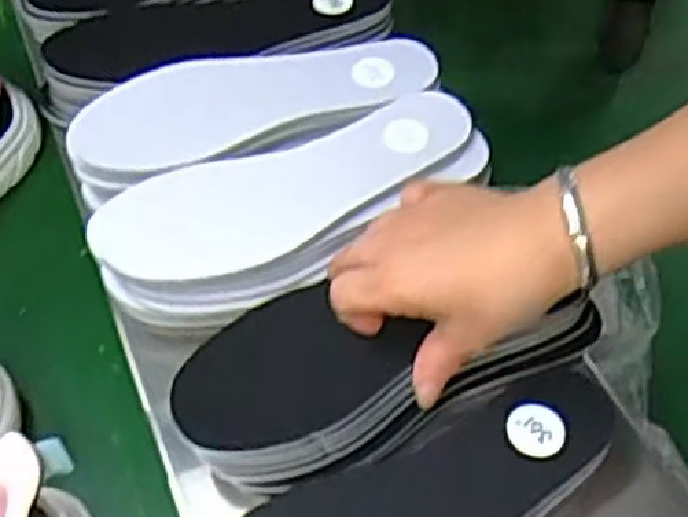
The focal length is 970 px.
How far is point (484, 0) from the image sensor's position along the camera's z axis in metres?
1.888

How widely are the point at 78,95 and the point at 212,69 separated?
3.94 inches

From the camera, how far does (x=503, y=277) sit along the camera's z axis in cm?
42.8

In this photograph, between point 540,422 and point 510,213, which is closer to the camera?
point 510,213

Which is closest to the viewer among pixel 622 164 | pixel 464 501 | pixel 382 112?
pixel 622 164

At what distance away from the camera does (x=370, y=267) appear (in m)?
0.462

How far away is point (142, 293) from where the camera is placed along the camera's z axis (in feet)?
1.704

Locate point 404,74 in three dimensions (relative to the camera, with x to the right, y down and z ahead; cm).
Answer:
(3.8, -11.6, 61.1)

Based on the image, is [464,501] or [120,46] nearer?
[464,501]

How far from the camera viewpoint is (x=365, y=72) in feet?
2.021

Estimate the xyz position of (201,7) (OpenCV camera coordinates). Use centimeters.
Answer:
(-10.3, -18.1, 68.7)

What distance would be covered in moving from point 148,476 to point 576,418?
0.733 feet

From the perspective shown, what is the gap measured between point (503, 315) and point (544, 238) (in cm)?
3.8

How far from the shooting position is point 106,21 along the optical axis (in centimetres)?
66.8

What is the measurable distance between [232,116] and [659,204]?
27.7cm

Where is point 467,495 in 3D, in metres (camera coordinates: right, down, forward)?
(0.058, 0.112, 0.470)

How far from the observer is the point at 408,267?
44.4cm

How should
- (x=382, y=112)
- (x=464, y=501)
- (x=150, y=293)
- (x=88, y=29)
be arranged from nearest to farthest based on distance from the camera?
(x=464, y=501), (x=150, y=293), (x=382, y=112), (x=88, y=29)

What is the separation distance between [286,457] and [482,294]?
12.7cm

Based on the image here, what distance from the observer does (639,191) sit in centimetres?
40.5

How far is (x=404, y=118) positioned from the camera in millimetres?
582

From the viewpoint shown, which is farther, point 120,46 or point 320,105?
point 120,46

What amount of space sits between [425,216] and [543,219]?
0.183ft
